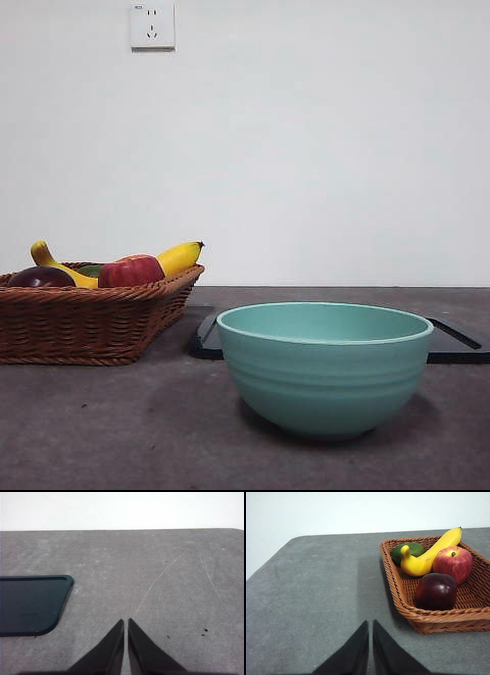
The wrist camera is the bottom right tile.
- depth of the green fruit at pixel (416, 549): 0.400 meters
- estimated depth of the glossy dark maroon plum at pixel (436, 590): 0.255 meters
- distance camera to the brown woven wicker basket at pixel (406, 606): 0.220 meters
- the yellow banana at pixel (429, 555) distance to camera: 0.370 meters
- dist the brown woven wicker basket at pixel (406, 606) to the red apple at pixel (453, 563): 0.149 meters
- the red apple at pixel (453, 563) depth: 0.309 meters
